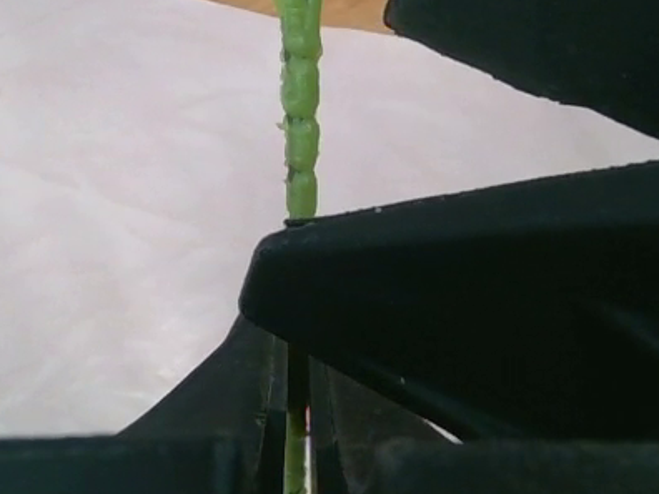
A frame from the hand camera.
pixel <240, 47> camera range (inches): 15.9
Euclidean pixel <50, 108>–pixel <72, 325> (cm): 12.2
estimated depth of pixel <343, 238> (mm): 71
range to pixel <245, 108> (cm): 38.9
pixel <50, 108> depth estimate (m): 0.382
